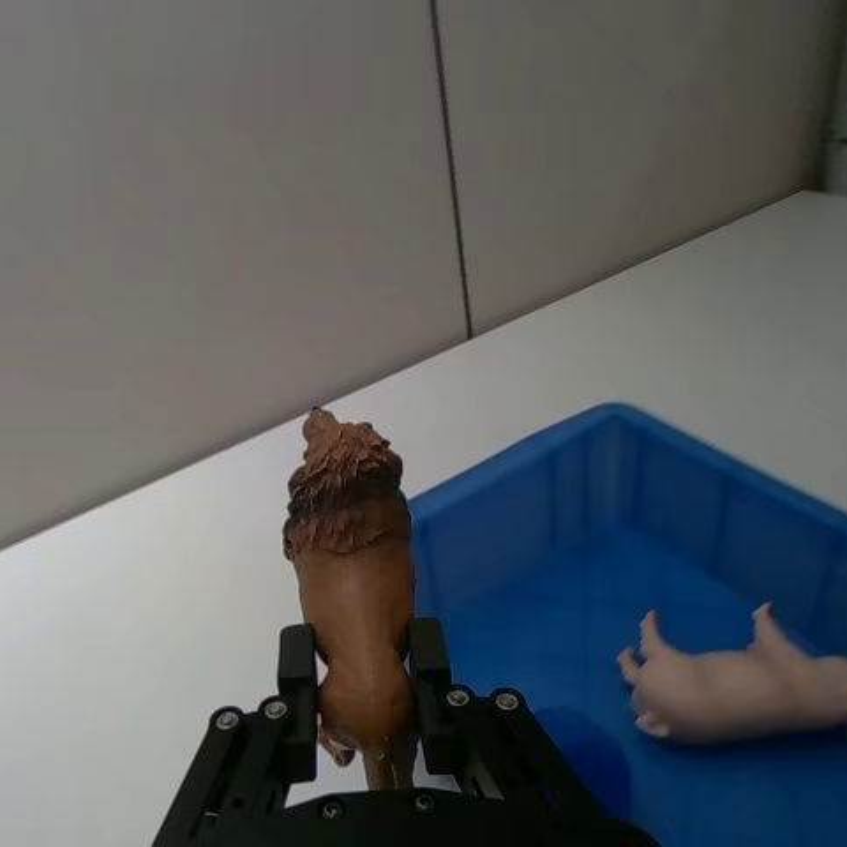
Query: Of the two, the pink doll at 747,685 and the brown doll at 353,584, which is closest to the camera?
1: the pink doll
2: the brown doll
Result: 2
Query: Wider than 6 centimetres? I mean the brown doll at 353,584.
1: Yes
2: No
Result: 2
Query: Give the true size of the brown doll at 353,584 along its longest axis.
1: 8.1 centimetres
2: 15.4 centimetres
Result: 1
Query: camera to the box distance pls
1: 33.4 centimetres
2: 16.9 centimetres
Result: 1
